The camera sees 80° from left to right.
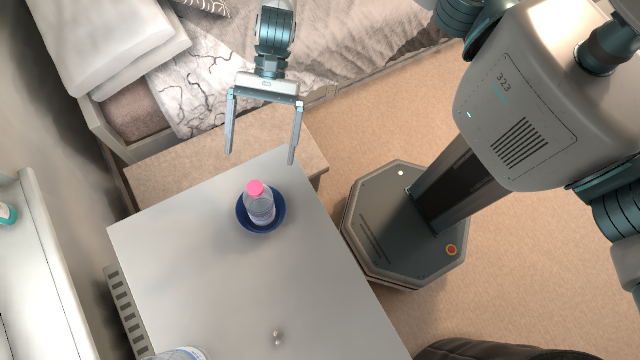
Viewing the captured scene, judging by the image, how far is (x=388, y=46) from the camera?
186.3cm

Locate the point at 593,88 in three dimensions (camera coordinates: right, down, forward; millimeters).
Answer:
(410, -137, 571)

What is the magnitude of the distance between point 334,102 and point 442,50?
77.4 cm

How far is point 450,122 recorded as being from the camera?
2.163m

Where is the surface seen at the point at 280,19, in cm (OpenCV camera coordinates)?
(-7.5, -30.5, 72.4)

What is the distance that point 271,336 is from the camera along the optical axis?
33.60 inches

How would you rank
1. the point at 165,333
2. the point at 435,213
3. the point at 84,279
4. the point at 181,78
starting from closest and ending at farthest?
the point at 165,333
the point at 84,279
the point at 181,78
the point at 435,213

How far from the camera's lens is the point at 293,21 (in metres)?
0.735

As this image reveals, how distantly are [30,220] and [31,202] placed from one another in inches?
1.86

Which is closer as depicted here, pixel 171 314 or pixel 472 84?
pixel 472 84

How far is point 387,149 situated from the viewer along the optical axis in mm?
2080

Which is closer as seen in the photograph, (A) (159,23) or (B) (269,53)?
(B) (269,53)

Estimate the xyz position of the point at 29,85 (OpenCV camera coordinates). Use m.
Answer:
(-1.051, -0.342, 1.379)

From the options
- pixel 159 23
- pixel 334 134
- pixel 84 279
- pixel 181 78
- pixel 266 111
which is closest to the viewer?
pixel 84 279

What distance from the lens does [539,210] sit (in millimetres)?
2021

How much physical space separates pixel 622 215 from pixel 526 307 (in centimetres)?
147.4

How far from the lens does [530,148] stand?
68.7 cm

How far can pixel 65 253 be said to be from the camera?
3.385ft

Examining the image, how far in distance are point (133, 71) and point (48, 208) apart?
59.1 centimetres

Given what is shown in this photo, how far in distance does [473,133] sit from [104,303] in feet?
3.605

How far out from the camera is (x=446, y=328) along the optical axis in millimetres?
1790

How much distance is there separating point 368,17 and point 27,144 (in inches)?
51.54

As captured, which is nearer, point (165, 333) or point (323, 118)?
point (165, 333)
